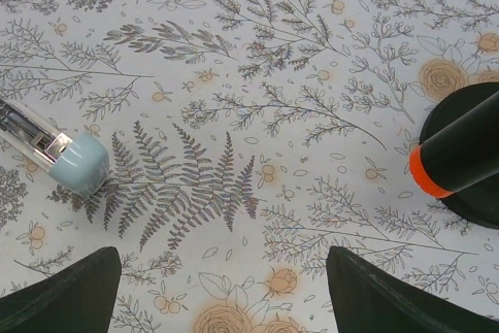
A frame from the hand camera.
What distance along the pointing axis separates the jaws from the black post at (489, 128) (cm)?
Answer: approximately 6.6 cm
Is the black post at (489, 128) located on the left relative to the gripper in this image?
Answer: no
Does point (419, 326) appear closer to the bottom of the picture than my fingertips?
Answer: yes
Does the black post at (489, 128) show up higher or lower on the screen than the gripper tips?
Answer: higher
